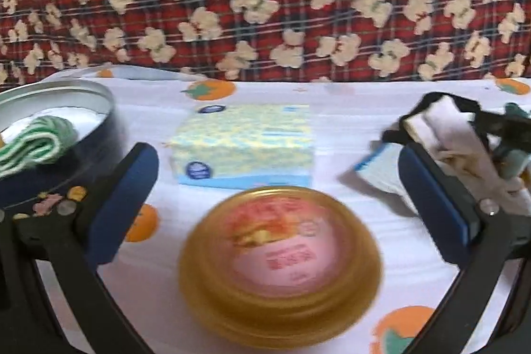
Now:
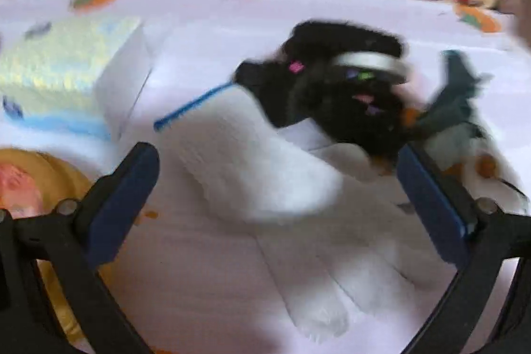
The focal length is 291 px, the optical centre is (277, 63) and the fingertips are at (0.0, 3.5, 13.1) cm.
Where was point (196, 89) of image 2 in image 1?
[353, 152]
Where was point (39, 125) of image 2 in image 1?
[227, 184]
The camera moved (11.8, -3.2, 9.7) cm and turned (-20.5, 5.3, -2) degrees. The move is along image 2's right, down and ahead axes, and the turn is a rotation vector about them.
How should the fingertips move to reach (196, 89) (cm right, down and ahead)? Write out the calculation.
Same point in image 1: (353, 152)
Lens distortion: small
Corrected for the turn = (353, 152) rotated by (20.5, -5.3, 2) degrees = (321, 47)
Shift in x = 321 − 196 = 125 px
Pixels from centre = 321 − 277 = 44 px
Depth = (focal length × move right − pixels from centre × move ahead) ÷ shift = (291 × 11.8 − 44 × 9.7) ÷ 125 = (3433.8 − 426.8) ÷ 125 = 3007 ÷ 125 = 24.1 cm
Right of the camera ≈ -6.9 cm
Down from the camera ≈ 2.2 cm
From the fingertips = (right, down, depth) − fingertips = (-6.9, 2.2, 24.1) − (0.0, 3.5, 13.1) = (-6.9, -1.3, 11.0) cm
Is that point where the fingertips would close? no
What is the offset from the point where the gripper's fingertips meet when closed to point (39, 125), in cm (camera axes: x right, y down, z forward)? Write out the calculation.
Same point in image 1: (227, 184)
Lens distortion: too large to triangulate
Depth by eye ≈ 17.0 cm
Right of the camera ≈ -19.0 cm
Down from the camera ≈ 5.0 cm
From the fingertips = (right, down, depth) − fingertips = (-19.0, 5.0, 17.0) − (0.0, 3.5, 13.1) = (-19.0, 1.5, 3.9) cm
Is that point where the fingertips would close? no
